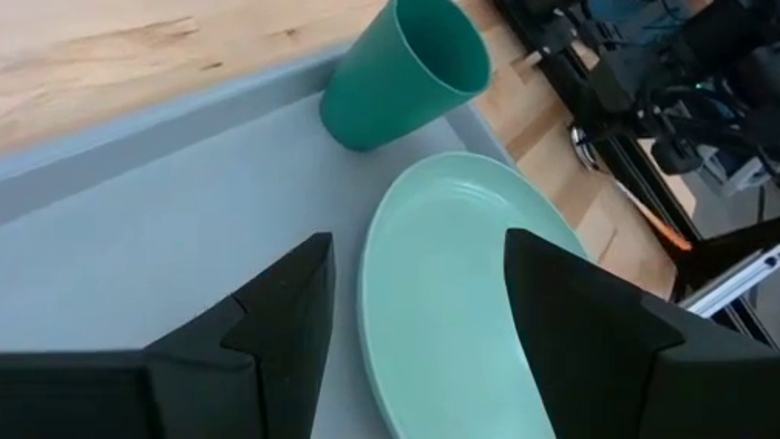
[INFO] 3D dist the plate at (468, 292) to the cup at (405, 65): 17.3 centimetres
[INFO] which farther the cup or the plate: the plate
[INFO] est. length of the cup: 11.9 centimetres
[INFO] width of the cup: 7.4 centimetres
